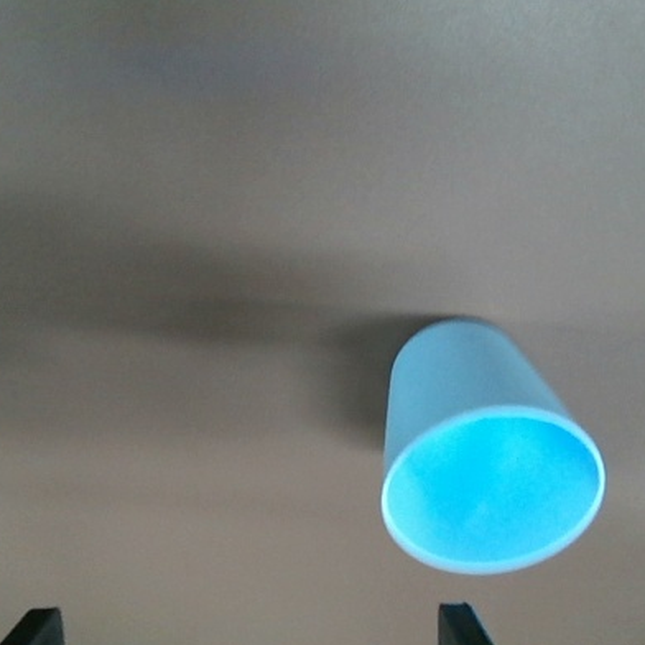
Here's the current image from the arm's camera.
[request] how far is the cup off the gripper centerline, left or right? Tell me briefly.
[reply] Around 10 cm right.
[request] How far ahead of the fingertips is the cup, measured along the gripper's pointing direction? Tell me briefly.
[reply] Roughly 10 cm ahead of the tips.
